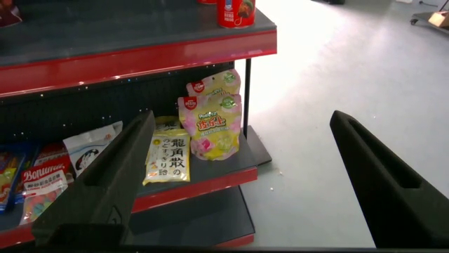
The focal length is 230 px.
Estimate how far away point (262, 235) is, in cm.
116.3
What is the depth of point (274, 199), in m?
1.295
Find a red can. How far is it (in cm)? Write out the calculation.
Location: (235, 10)
Edge pixels: (217, 14), (254, 14)
Size in the image = 254 - 217 = 37 px
Actual size: about 6.2 cm
Distance from the camera = focal length * actual size / size in the image = 230 * 6.2 / 37 = 38.5 cm
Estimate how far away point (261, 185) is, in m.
1.343
